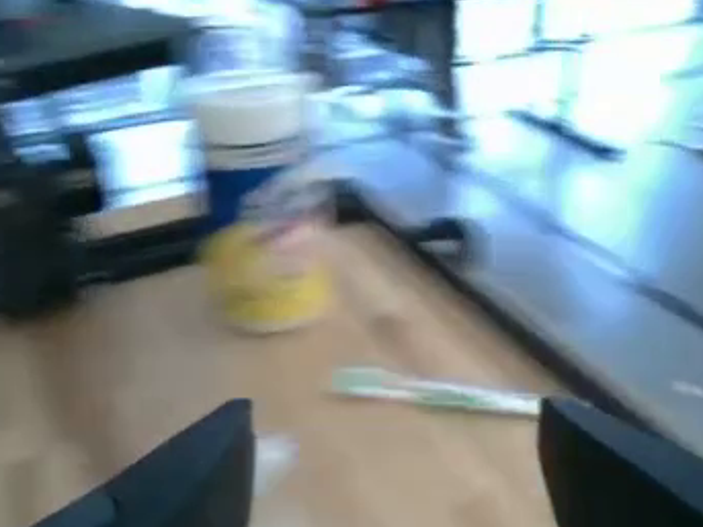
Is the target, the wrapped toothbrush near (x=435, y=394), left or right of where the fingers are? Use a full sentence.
To bring the tool in line with the wrapped toothbrush near (x=435, y=394), nudge it right.
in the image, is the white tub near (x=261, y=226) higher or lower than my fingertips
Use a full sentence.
In the image, the white tub near (x=261, y=226) appears higher than the fingertips.
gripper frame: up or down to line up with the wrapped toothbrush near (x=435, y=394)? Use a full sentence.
For pointing at the wrapped toothbrush near (x=435, y=394), the required vertical shift in gripper coordinates is down.
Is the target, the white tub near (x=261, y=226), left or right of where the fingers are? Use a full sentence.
To bring the tool in line with the white tub near (x=261, y=226), nudge it left.
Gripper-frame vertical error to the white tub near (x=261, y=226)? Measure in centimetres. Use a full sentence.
The TCP, moving up or down in the gripper's frame to center on the white tub near (x=261, y=226), needs to go 7.3 cm down.
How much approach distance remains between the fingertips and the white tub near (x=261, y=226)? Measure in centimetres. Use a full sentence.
The forward offset of the white tub near (x=261, y=226) from the gripper's fingertips along the gripper's pointing direction is 43.6 cm.
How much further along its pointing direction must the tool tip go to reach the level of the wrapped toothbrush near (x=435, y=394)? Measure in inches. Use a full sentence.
The approach-axis offset between the TCP and the wrapped toothbrush near (x=435, y=394) is 14.8 in.
